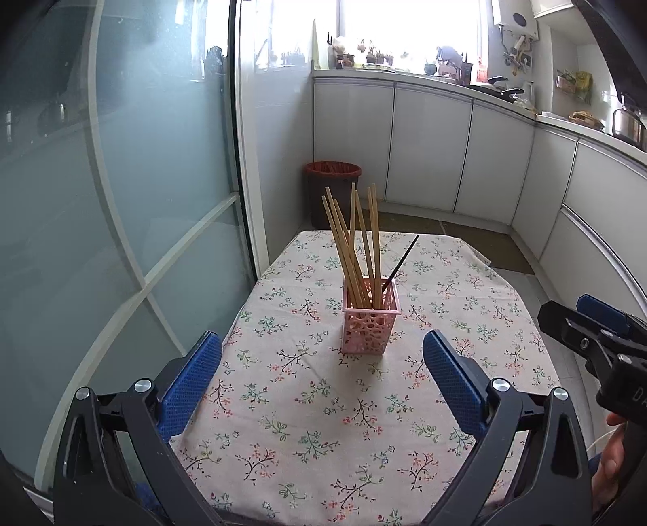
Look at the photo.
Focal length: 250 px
Of the point at 208,216 and the point at 333,122, the one with the larger depth is the point at 333,122.
Checking the point at 378,97 against the point at 194,226, the one with less depth is the point at 194,226.
The distance separating the point at 220,313 and the point at 411,108 is roughly 1177 mm.
Checking the point at 260,277 against the point at 220,313, the one with less depth is the point at 220,313.
The distance between the lens and the point at 411,108 is 979 mm.
The point at 333,122 and the point at 378,97 sit about 264 mm from each other.
